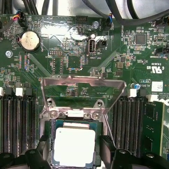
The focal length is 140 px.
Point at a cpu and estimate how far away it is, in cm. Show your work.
Pixel: (74, 145)
Edge pixels: (53, 146), (94, 148)
Span in the image = sqrt((94 - 53)^2 + (148 - 146)^2) = 41 px
True span: about 4.5 cm
Depth = focal length * true span / span in the image = 140 * 4.5 / 41 = 15.4 cm
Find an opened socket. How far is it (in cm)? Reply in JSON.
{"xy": [74, 115], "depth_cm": 15.4}
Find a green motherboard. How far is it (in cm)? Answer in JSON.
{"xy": [70, 52], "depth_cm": 15.7}
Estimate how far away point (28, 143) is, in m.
0.159
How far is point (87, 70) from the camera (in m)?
0.159
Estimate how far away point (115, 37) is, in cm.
15.8
